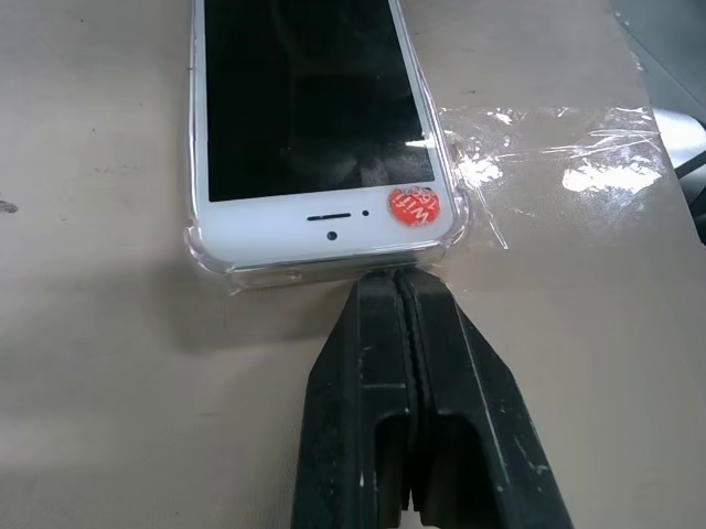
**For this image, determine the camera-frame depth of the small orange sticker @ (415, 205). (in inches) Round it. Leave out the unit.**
4

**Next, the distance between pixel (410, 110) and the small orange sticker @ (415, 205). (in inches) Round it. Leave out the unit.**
1

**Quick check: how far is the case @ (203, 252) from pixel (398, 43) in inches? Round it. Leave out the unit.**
3

